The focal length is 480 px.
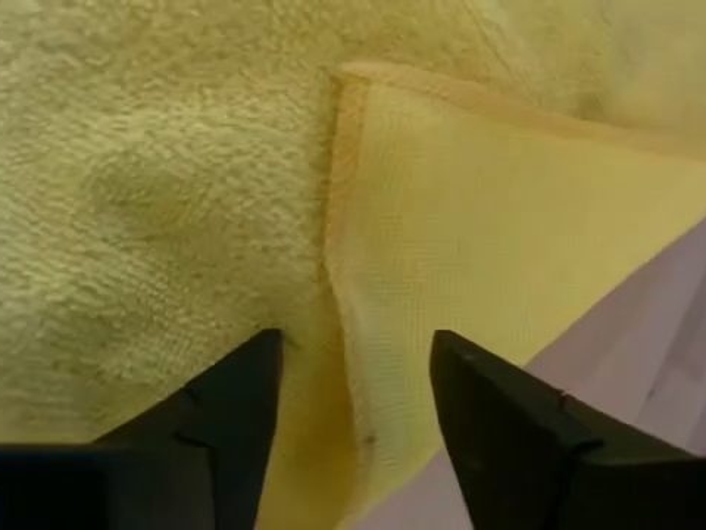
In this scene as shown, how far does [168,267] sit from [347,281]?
0.040 meters

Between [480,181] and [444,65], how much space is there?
1.21 inches

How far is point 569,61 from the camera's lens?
137 mm

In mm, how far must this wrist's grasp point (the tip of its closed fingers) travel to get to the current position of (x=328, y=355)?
7

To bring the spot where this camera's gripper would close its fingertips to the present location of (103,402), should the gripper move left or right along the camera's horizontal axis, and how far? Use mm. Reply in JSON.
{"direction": "left", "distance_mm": 50}

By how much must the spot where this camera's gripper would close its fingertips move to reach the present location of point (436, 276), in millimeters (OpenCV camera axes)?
(20, -17, 16)

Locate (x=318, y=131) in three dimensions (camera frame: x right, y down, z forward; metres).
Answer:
(-0.008, -0.029, 0.102)

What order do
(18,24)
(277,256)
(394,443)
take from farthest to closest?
(394,443) → (277,256) → (18,24)

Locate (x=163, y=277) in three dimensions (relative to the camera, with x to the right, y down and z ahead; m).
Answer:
(-0.037, 0.002, 0.090)

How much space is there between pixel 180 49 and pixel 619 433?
94 millimetres

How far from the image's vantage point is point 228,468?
0.061 meters

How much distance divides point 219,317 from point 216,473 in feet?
0.150

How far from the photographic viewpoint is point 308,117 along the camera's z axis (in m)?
0.101

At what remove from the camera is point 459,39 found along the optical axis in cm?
11.7

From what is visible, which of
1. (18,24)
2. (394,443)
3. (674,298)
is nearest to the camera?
(18,24)

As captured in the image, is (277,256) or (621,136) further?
(621,136)

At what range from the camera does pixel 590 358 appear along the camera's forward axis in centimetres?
17.1

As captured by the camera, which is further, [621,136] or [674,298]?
[674,298]

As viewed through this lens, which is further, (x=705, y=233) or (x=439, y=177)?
(x=705, y=233)

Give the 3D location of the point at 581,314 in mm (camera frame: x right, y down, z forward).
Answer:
(75, 16, 163)

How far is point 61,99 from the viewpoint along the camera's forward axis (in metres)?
0.079

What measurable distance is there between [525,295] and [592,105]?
0.194 ft

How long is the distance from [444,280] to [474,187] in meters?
0.025

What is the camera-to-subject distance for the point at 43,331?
0.082 m

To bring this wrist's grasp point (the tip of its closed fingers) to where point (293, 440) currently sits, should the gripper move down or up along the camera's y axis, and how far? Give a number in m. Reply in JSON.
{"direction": "down", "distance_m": 0.021}

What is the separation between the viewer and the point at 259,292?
10.1 centimetres

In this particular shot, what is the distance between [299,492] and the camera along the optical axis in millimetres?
113
